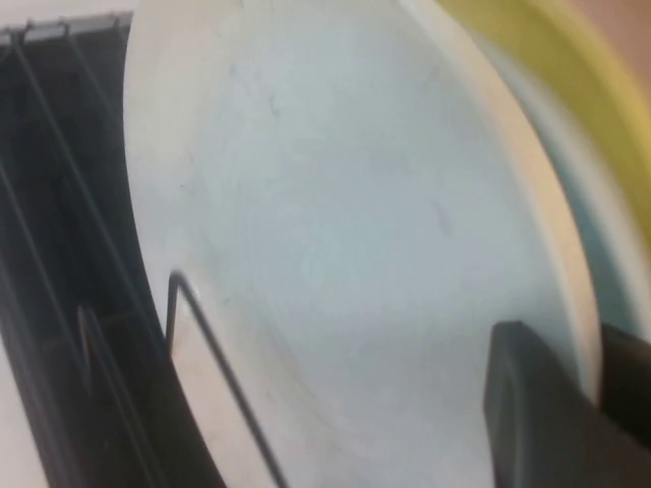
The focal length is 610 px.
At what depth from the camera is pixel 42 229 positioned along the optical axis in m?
0.296

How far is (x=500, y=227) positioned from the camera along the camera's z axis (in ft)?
0.368

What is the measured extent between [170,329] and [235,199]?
0.074 metres

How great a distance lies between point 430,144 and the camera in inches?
4.77

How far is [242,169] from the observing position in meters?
0.189

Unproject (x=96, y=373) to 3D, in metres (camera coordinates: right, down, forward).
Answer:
(-0.094, 0.052, 0.263)

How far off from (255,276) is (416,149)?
0.093m

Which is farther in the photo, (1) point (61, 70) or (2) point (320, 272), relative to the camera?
(1) point (61, 70)

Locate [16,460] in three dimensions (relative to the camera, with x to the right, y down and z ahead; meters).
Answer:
(-0.127, 0.088, 0.261)

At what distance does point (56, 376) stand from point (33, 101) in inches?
6.47

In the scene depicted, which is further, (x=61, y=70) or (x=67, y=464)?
(x=61, y=70)

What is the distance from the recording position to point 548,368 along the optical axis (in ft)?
0.308

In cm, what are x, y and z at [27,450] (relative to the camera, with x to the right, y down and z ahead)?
(-12.4, 8.6, 26.5)

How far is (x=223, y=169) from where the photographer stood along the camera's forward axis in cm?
19.6

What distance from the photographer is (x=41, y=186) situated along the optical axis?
0.309 m

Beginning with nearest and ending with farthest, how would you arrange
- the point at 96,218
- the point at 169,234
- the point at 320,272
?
1. the point at 320,272
2. the point at 169,234
3. the point at 96,218

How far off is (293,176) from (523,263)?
7.7cm

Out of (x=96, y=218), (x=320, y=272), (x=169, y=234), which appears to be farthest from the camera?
(x=96, y=218)

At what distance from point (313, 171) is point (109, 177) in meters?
0.187

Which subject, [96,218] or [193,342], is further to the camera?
[96,218]

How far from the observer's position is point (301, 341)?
0.640 ft

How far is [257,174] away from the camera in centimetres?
18.3
